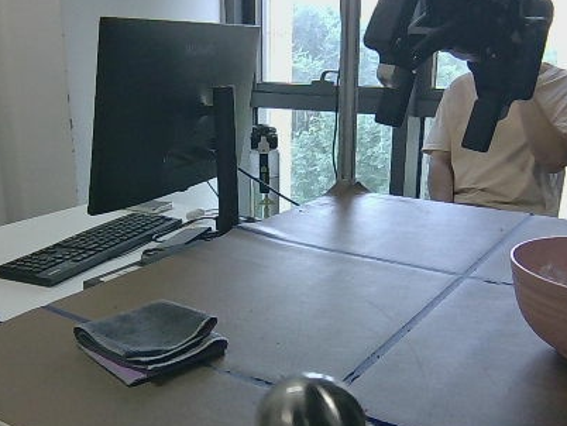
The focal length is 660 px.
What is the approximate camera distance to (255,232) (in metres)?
1.13

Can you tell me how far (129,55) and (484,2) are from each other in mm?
747

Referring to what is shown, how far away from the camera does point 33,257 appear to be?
1.26 meters

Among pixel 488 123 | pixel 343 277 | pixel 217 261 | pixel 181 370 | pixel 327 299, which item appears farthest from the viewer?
pixel 217 261

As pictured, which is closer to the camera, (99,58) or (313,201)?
(99,58)

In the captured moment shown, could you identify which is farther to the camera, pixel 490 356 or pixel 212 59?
pixel 212 59

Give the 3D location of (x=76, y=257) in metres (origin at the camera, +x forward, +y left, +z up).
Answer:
(1.271, 0.405, -0.087)

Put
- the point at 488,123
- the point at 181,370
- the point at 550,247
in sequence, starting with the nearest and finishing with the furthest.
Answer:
1. the point at 488,123
2. the point at 181,370
3. the point at 550,247

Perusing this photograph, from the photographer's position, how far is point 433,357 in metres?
0.68

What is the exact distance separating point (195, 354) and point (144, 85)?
0.61 meters

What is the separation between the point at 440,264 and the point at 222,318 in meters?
0.36

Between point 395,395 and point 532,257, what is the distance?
255 mm

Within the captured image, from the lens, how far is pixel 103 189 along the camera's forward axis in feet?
3.60

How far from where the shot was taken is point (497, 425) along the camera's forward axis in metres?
0.56

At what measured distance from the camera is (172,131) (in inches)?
48.60

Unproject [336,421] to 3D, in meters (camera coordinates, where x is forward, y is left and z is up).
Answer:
(0.123, -0.010, -0.039)

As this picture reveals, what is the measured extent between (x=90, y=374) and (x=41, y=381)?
1.83 inches

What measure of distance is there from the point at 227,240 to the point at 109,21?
15.24 inches

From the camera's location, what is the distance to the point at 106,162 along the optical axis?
1.09 m

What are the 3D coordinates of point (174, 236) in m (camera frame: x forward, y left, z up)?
(1.381, 0.231, -0.049)

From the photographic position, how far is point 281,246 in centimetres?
105.1

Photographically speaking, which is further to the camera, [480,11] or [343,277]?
[343,277]

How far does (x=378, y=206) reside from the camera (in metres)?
1.30
